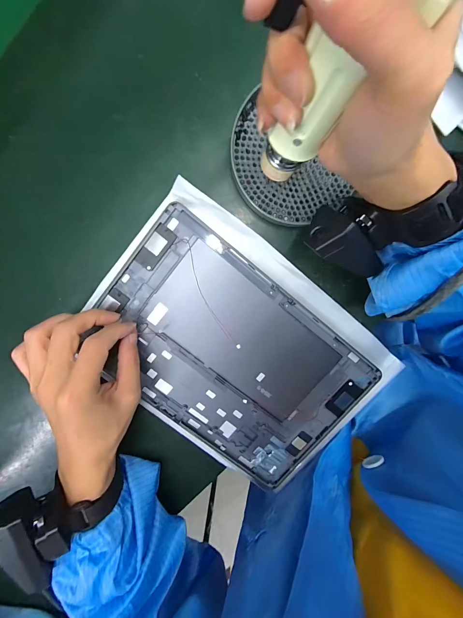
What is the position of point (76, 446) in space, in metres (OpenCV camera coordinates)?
(-0.116, 0.103, 0.206)

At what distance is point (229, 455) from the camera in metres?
0.286

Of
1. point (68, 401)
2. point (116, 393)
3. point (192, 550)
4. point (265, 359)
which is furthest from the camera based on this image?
point (192, 550)

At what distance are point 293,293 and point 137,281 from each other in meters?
0.145

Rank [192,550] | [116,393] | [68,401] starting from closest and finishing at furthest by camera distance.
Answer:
1. [68,401]
2. [116,393]
3. [192,550]

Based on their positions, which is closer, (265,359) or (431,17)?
(431,17)

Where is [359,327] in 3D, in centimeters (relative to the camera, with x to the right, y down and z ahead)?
(12.3, 1.7, 26.6)

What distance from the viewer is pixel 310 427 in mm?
283

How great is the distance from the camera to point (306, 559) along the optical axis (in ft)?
0.649

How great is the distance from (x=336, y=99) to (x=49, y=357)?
0.234 metres

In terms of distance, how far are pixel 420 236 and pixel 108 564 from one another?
1.110 ft

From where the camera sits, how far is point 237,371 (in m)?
0.273

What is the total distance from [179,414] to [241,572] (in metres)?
0.142

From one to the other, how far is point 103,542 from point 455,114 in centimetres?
45.7

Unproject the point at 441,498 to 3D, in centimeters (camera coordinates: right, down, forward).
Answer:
(14.1, 12.7, 18.5)

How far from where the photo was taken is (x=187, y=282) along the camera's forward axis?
0.843ft

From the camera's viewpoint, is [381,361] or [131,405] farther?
[381,361]

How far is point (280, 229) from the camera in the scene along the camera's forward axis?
9.78 inches

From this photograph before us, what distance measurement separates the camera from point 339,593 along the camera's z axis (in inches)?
6.89

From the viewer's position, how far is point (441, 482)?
195 millimetres

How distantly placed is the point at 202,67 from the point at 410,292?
0.241 m

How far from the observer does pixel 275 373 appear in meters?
0.275

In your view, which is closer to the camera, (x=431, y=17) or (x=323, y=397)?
(x=431, y=17)
